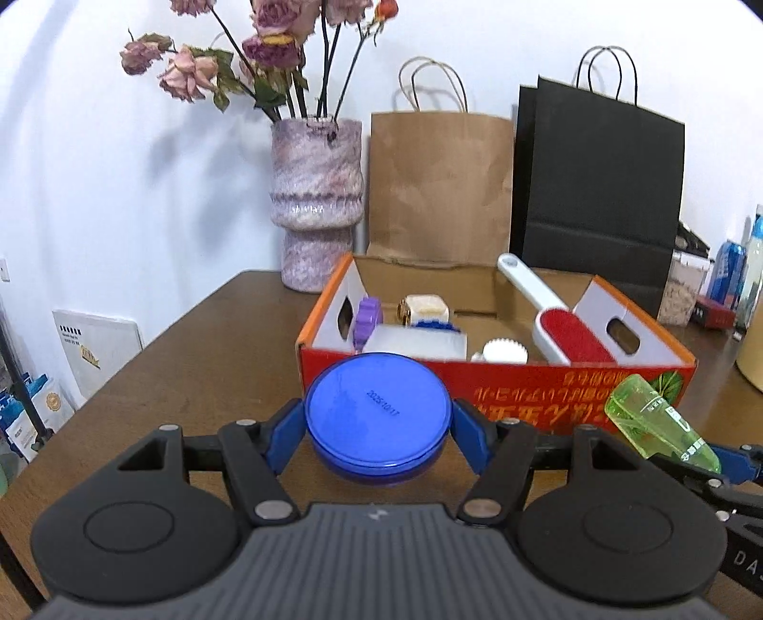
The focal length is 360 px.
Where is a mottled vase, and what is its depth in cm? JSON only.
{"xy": [316, 194], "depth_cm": 42.5}
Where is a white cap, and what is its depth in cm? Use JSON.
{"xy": [499, 352], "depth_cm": 27.8}
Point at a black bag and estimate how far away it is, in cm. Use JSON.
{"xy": [597, 162], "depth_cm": 37.7}
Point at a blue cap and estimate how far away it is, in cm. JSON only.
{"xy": [377, 412], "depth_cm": 14.3}
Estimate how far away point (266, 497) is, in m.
0.063
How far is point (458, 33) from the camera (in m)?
0.410
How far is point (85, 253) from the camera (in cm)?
65.7
